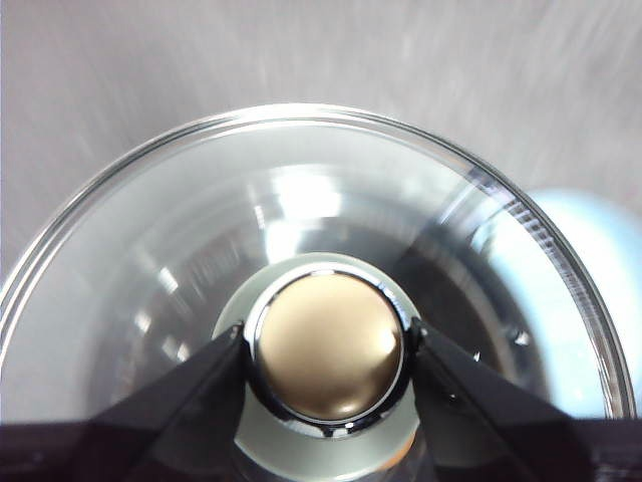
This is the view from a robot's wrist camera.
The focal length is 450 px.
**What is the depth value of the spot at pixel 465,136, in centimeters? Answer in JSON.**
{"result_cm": 47.7}

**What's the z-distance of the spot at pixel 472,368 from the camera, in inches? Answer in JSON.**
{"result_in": 3.9}

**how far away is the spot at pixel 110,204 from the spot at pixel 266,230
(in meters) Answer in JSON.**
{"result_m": 0.064}

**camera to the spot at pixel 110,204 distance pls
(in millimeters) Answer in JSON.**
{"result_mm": 183}

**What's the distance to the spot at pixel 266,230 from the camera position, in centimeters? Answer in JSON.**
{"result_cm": 20.5}

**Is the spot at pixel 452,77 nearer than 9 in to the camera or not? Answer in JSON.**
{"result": false}

